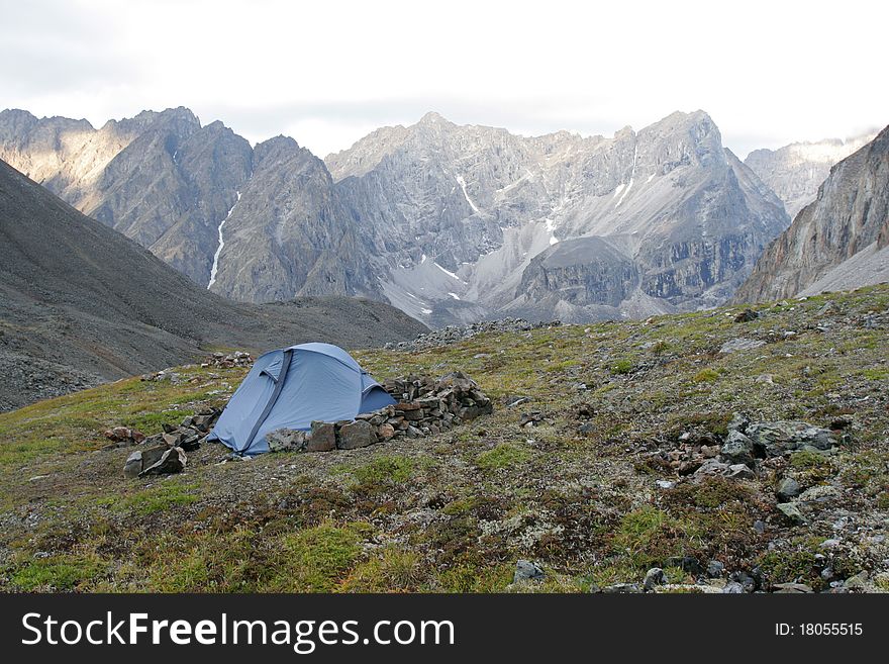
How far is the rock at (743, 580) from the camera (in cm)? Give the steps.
Opposite edges: (730, 584), (760, 584)
True span: about 38.5 cm
Span in pixels = 760 - 730 = 30 px
Focal length: about 550 px
Distance from the camera = focal length * true span / span in pixels = 550 * 38.5 / 30 = 705.8 cm
